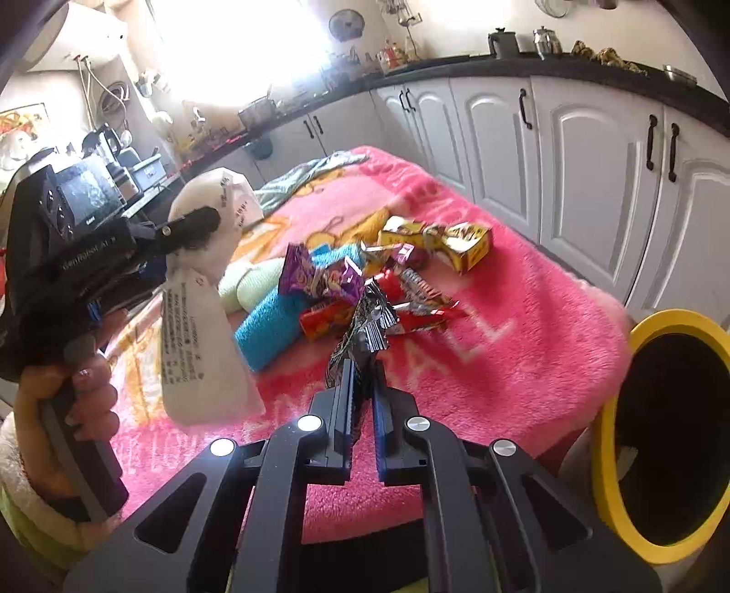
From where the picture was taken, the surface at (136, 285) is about 16.0 cm away.
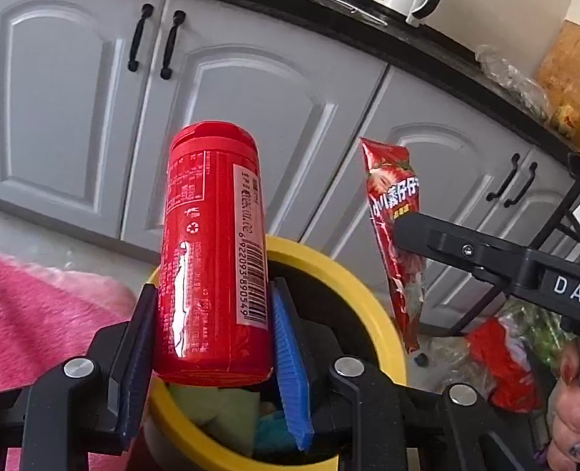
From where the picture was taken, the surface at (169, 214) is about 12.0 cm away.
